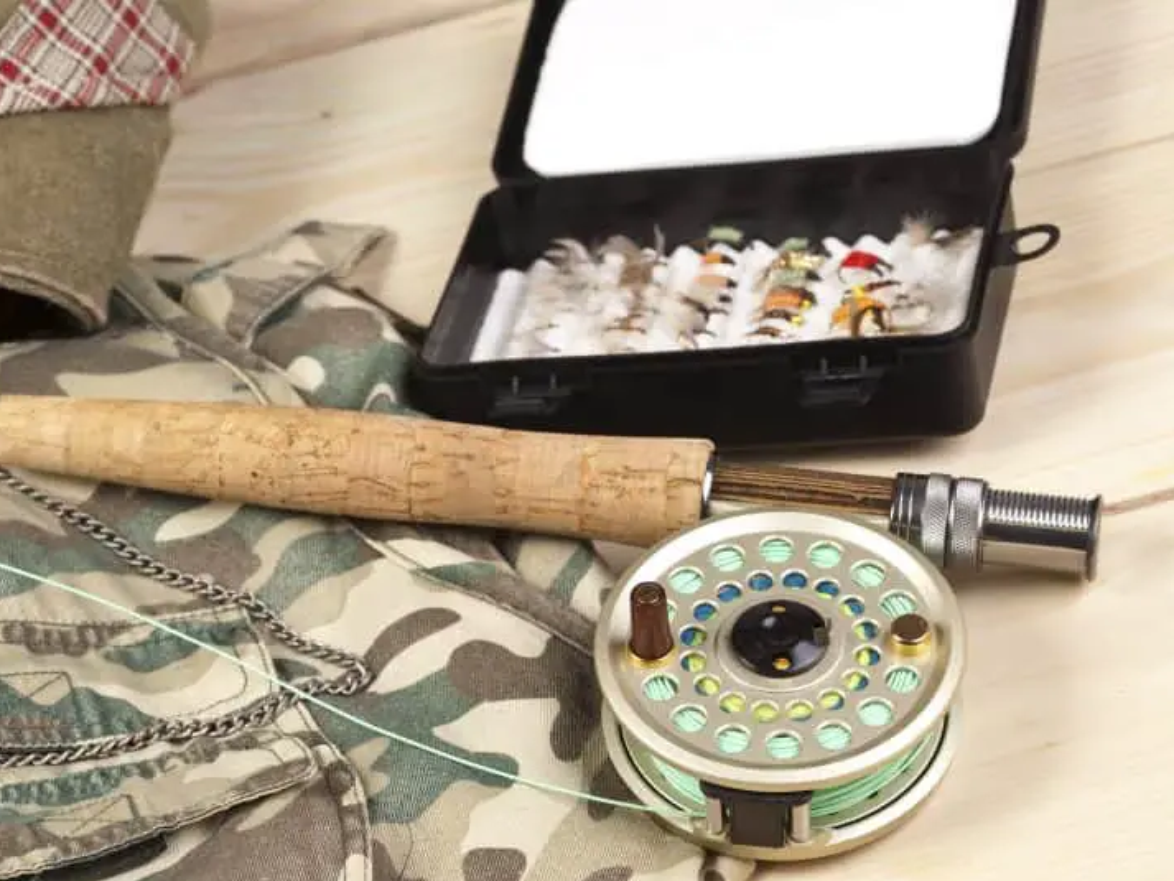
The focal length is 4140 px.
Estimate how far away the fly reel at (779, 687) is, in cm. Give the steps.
Edges: (593, 663), (965, 663)
Physical size ≈ 8.8 cm
Size in the image = 965 - 593 = 372 px
Distance = focal length * physical size / size in the image = 4140 * 8.8 / 372 = 97.9 cm
